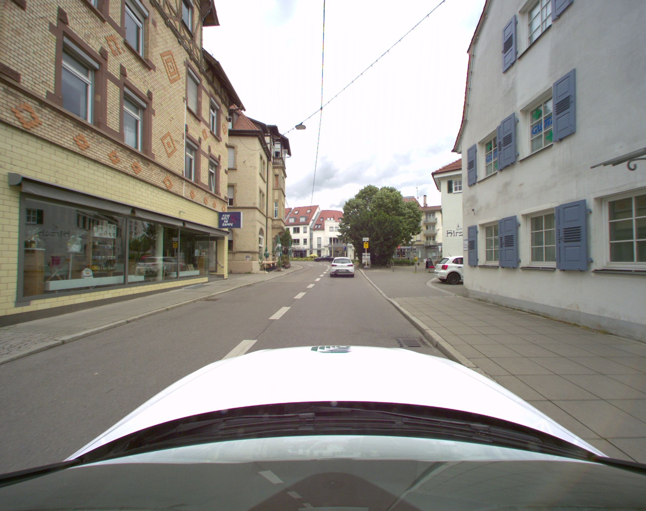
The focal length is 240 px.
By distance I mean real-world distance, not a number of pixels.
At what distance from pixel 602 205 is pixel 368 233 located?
20.1 m

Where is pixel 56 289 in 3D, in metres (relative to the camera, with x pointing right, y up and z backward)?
(-6.64, -0.84, -5.93)

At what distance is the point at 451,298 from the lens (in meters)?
8.15

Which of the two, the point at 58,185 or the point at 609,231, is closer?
the point at 609,231

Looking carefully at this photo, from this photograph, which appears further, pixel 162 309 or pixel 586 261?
pixel 162 309

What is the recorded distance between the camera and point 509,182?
662cm

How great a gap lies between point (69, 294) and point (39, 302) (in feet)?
2.00

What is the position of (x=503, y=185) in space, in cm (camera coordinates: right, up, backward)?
(496, 189, -680)

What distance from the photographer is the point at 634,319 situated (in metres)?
3.95

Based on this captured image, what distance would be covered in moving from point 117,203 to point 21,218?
7.83 ft

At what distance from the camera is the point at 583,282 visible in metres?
4.72

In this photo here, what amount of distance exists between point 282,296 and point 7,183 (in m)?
7.05

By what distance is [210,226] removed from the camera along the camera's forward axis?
1234 cm

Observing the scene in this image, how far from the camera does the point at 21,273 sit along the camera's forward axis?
507 centimetres

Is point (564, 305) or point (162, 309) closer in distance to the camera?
point (564, 305)

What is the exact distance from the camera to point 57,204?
19.6 feet

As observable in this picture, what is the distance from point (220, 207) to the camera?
46.3ft

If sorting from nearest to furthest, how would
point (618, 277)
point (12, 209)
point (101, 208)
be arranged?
point (618, 277) < point (12, 209) < point (101, 208)

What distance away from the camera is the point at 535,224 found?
623 cm

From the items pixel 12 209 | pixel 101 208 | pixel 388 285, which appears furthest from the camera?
pixel 388 285

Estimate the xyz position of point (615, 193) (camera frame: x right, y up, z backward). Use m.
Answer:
(5.16, 1.06, -4.33)

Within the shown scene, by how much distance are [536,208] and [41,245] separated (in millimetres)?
11519

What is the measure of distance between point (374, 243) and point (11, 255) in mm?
22540
